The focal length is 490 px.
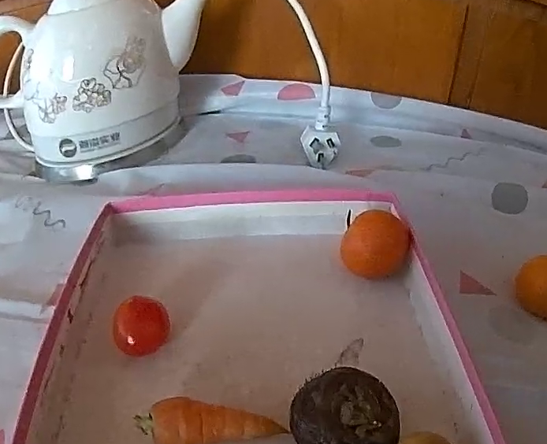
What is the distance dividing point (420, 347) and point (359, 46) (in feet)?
1.180

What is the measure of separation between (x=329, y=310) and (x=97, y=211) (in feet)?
0.636

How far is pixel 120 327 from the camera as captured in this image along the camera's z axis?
0.716 feet

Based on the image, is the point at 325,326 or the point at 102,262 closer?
the point at 325,326

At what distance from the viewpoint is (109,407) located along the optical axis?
0.202 metres

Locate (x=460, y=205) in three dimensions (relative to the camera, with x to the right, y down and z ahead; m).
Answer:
(0.141, -0.016, 0.351)

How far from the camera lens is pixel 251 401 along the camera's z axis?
20.4cm

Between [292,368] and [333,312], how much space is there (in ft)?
0.147

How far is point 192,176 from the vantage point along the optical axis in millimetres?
366

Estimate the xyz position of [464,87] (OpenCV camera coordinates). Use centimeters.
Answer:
(19.5, -15.3, 48.2)

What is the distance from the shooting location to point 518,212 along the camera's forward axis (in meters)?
0.350

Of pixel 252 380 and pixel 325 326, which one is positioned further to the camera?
pixel 325 326

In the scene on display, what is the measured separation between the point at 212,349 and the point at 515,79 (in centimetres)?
42.4

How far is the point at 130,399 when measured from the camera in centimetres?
20.6

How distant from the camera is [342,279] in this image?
0.273 m

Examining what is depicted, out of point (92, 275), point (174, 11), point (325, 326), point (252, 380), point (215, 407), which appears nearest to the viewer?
point (215, 407)

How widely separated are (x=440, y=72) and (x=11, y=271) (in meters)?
0.435

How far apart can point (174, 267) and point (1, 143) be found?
1.183 feet

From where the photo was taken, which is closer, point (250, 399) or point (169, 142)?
point (250, 399)

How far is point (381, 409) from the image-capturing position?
0.172 metres

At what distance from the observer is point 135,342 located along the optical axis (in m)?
0.216

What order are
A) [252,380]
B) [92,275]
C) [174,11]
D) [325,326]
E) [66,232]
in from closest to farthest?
[252,380]
[325,326]
[92,275]
[66,232]
[174,11]

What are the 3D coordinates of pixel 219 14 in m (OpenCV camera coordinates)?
(-0.068, -0.229, 0.497)
